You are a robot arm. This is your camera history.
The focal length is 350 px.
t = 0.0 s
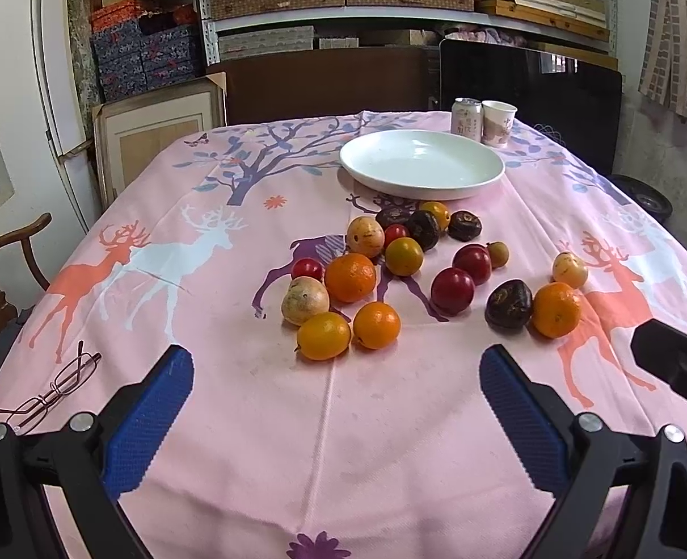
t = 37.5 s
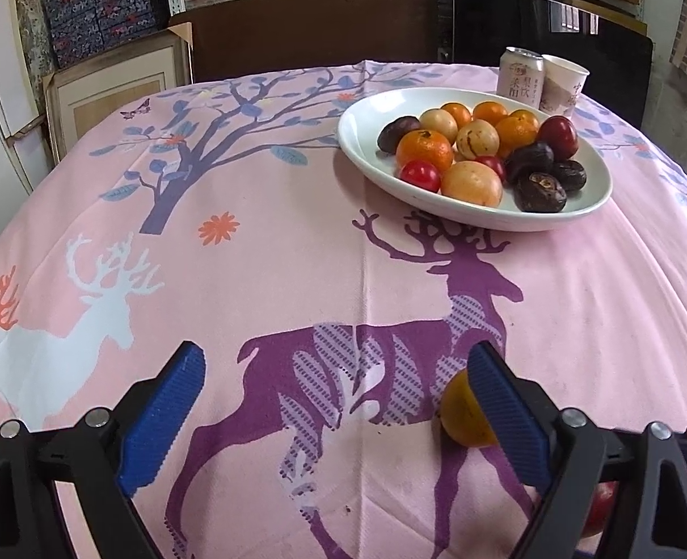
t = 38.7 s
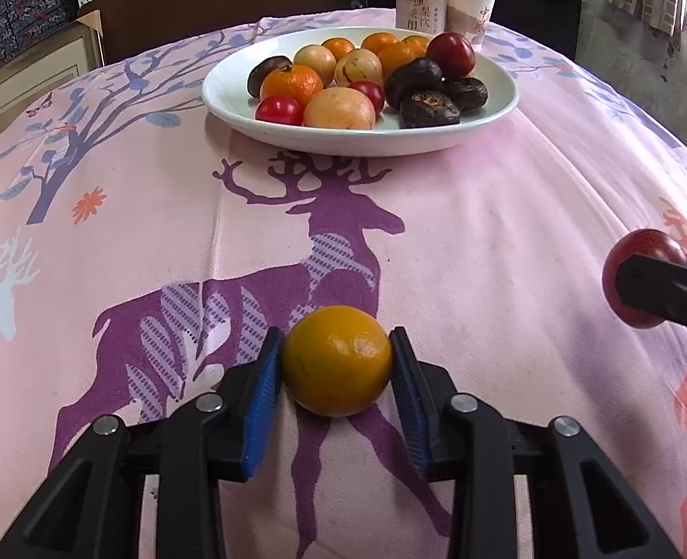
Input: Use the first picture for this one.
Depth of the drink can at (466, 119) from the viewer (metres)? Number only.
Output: 0.589
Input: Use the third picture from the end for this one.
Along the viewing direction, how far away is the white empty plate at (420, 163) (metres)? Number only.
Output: 0.545
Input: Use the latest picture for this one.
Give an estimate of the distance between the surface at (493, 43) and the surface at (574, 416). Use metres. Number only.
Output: 0.483
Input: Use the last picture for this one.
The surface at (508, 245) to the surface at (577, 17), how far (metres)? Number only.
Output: 1.571
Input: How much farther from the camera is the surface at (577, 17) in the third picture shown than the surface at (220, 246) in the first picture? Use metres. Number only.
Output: 0.504
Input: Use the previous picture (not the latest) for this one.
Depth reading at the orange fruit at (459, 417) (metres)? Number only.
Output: 0.128
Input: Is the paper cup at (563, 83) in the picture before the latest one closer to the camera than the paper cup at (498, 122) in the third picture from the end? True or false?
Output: true
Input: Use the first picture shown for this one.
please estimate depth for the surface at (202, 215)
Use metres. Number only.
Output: 0.449
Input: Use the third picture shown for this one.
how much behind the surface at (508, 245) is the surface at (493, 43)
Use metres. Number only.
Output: 0.208
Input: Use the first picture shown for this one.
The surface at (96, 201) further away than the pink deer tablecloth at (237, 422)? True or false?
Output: true
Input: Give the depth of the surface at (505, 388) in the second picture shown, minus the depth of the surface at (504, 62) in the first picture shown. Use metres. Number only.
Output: -0.996
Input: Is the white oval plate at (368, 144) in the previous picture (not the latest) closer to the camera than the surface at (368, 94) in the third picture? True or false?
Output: false
